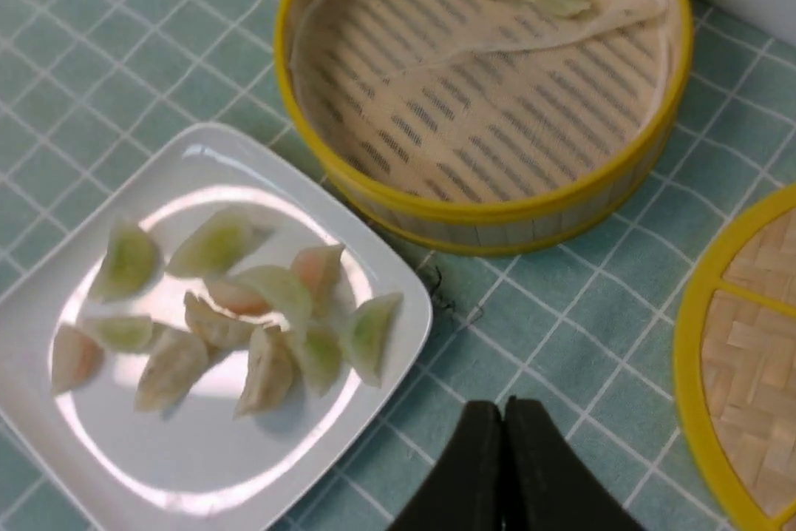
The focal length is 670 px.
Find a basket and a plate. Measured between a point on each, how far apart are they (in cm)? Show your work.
Basket: at (496, 213), depth: about 37.5 cm
Plate: at (214, 456), depth: about 40.6 cm
Gap in the image plane: about 22.2 cm
Depth gap = 40.6 - 37.5 = 3.1 cm
Total distance = sqrt(gap in the image plane^2 + depth gap^2) = sqrt(22.2^2 + 3.1^2) = 22.4 cm
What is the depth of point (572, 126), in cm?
43.4
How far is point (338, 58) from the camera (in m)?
0.46
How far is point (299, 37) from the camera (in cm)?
44.3
